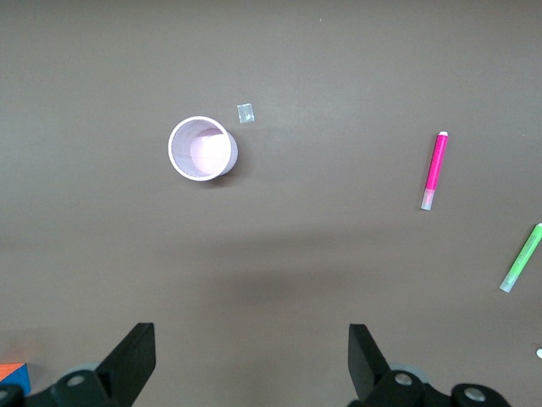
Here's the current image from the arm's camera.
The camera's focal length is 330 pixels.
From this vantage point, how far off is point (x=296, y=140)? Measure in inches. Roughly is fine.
21

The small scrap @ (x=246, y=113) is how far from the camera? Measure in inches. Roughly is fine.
21

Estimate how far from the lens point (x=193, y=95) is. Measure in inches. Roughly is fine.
21

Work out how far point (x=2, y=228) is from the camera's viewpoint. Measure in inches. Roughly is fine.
23

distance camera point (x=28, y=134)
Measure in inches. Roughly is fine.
22

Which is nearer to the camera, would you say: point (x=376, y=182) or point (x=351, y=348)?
point (x=351, y=348)

